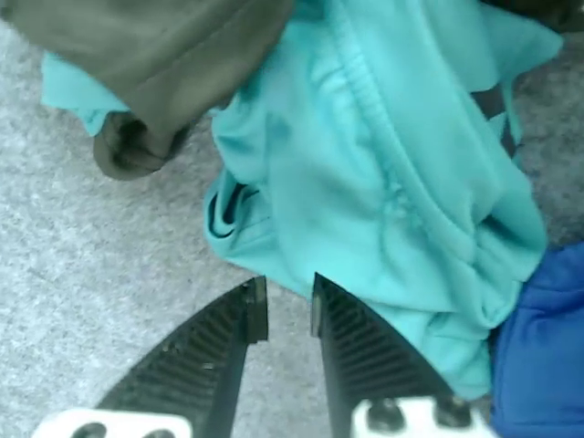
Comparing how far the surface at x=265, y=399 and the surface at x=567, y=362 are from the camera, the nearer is the surface at x=567, y=362.
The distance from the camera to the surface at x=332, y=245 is 5.9in.
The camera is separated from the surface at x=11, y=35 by 6.8in.
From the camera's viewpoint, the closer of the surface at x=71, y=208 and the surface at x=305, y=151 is the surface at x=305, y=151.
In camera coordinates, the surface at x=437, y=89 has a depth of 4.6in.
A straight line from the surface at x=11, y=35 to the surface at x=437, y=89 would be 6.9in long.
